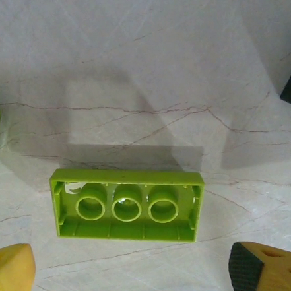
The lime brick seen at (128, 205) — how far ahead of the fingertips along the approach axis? That'd be 0.03 meters.
